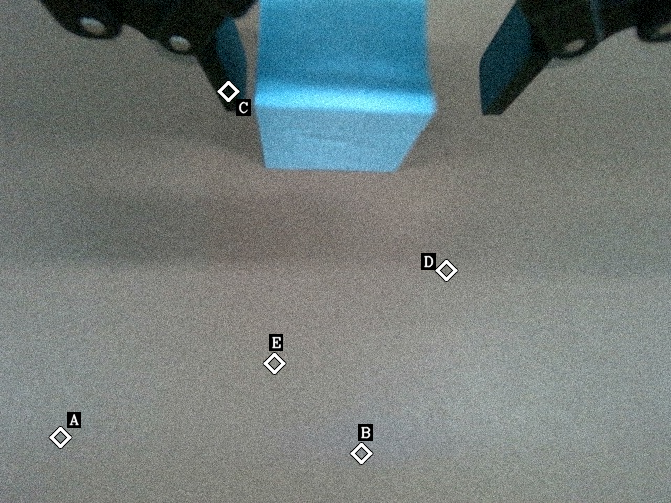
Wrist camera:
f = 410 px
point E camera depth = 176 mm
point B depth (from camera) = 173 mm
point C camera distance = 131 mm
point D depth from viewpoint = 189 mm
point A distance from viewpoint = 165 mm
